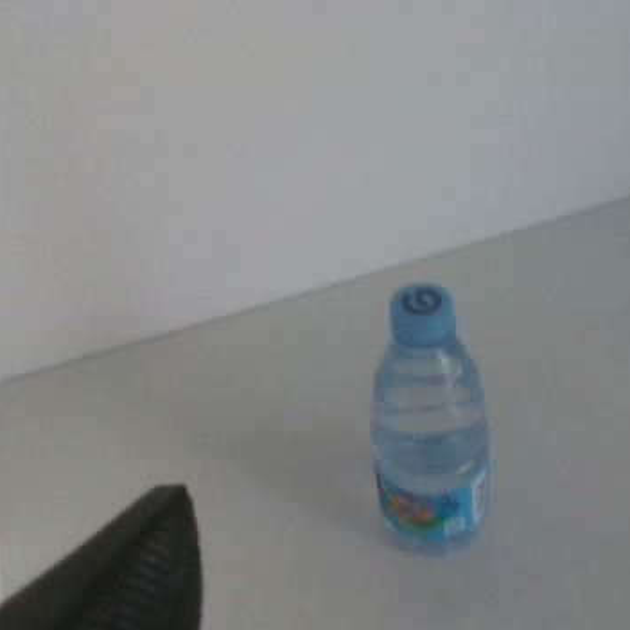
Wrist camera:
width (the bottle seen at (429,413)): 61mm
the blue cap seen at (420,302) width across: 32mm
